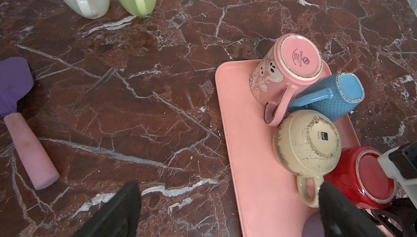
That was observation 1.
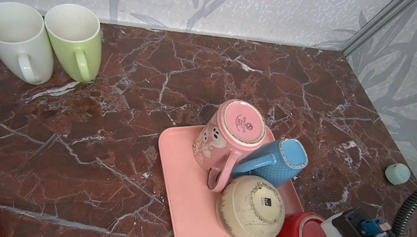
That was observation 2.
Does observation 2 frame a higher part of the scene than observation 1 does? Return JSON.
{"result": "yes"}
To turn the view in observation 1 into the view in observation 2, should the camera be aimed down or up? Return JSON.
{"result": "up"}
